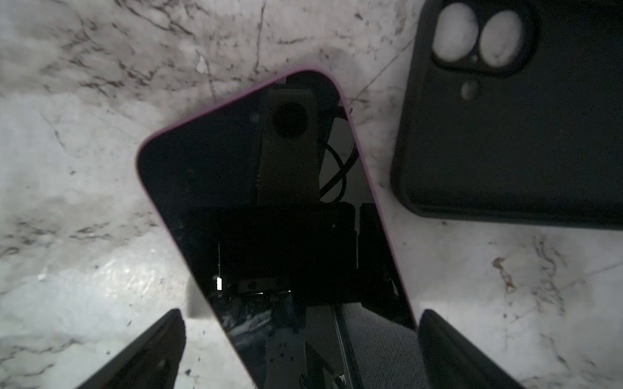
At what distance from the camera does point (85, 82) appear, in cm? 7.8 centimeters
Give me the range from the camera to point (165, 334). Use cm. 8.1 centimeters
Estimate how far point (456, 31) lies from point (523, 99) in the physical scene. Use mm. 33 millimeters
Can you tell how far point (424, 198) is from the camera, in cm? 9.5 centimeters
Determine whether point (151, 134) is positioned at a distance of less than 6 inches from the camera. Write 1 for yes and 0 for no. 1
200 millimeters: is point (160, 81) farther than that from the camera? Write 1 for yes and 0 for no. 0
